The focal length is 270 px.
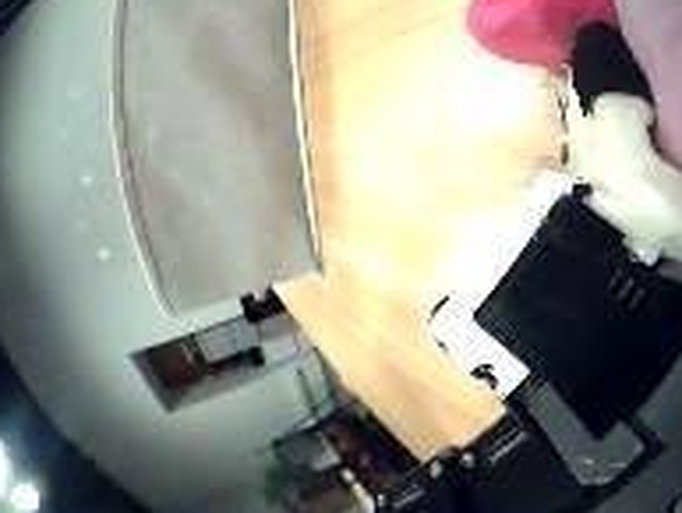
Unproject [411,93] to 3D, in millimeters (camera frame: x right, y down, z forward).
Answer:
(33, -78, 111)

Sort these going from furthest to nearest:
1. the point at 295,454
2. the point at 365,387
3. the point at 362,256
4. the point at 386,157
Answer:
the point at 295,454, the point at 365,387, the point at 362,256, the point at 386,157

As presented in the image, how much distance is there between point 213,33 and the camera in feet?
0.522

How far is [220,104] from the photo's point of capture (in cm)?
18.6

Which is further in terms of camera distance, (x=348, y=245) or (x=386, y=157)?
(x=348, y=245)

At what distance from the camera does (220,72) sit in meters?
0.175

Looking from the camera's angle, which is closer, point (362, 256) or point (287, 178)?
point (362, 256)

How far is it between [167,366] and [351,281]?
3.590 meters

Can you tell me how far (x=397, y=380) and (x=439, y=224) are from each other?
15.7 centimetres

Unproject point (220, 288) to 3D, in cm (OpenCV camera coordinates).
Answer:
(-11.1, 3.1, 24.0)

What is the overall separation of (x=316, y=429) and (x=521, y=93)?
2417 millimetres

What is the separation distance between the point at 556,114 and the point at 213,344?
10.632 ft

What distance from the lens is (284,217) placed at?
0.814 feet

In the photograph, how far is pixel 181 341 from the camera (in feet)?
9.102

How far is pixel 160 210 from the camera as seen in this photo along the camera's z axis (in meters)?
0.191

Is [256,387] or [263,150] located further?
[256,387]

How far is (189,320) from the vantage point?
2529 millimetres

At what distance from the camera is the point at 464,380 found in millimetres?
143

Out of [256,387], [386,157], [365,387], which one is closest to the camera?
[386,157]

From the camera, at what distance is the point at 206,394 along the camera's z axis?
2.988 m

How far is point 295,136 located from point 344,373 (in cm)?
29.7

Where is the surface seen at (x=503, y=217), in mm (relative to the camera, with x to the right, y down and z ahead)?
(63, -14, 92)

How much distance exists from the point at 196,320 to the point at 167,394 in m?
1.425
